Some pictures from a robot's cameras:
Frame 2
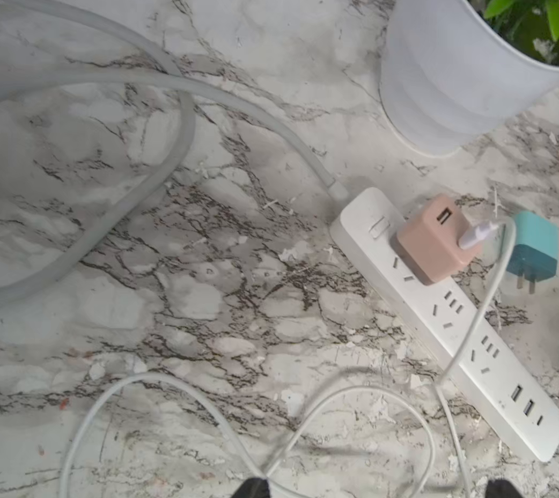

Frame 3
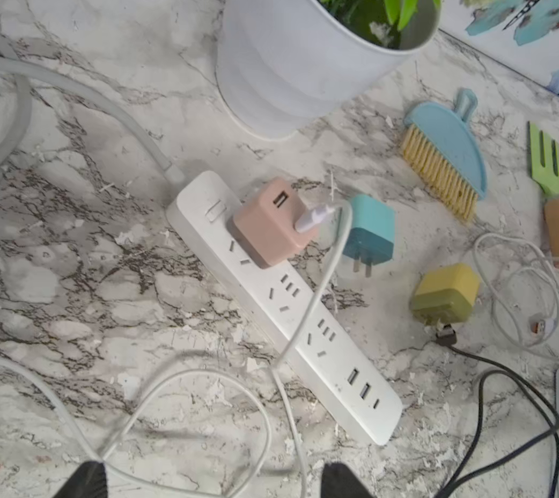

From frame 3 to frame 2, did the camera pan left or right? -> Left
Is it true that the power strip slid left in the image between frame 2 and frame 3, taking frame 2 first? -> Yes
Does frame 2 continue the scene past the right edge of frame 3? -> No
